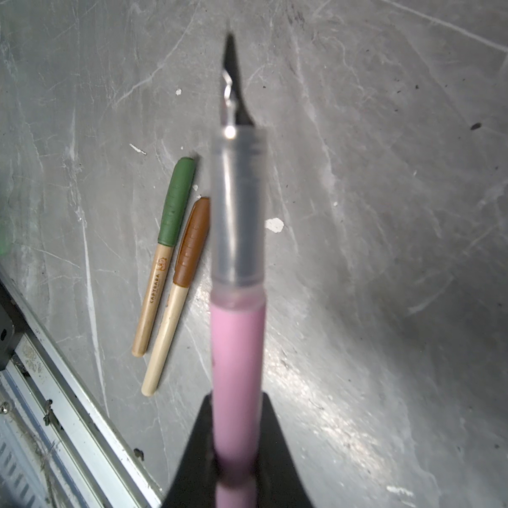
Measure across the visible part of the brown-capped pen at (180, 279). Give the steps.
Real size ~ 13.8 cm
Endpoints: (146, 396), (206, 197)
Apparent size = sqrt((206 - 146)**2 + (396 - 197)**2) = 208 px
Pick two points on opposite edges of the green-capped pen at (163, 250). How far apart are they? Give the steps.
Real size ~ 13.7 cm
Endpoints: (136, 356), (187, 157)
Apparent size = sqrt((187 - 136)**2 + (356 - 157)**2) = 205 px
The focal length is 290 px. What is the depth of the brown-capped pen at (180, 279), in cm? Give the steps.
Depth = focal length * real size / apparent size = 290 * 13.8 / 208 = 19.2 cm
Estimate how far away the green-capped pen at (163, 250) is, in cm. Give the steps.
Depth = focal length * real size / apparent size = 290 * 13.7 / 205 = 19.4 cm
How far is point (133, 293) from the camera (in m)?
0.220
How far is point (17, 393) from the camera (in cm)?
26.0
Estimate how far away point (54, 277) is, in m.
0.255
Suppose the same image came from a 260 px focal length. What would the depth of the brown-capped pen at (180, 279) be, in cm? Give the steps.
Depth = focal length * real size / apparent size = 260 * 13.8 / 208 = 17.2 cm
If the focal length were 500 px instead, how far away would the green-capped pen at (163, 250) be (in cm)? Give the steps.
Depth = focal length * real size / apparent size = 500 * 13.7 / 205 = 33.4 cm
